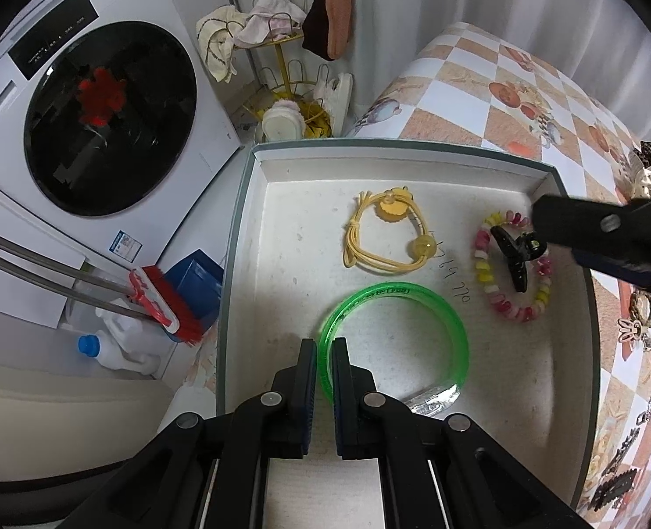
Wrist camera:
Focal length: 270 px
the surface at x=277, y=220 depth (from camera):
0.168 m.
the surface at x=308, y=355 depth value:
0.101 m.
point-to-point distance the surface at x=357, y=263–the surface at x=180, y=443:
0.125 m.
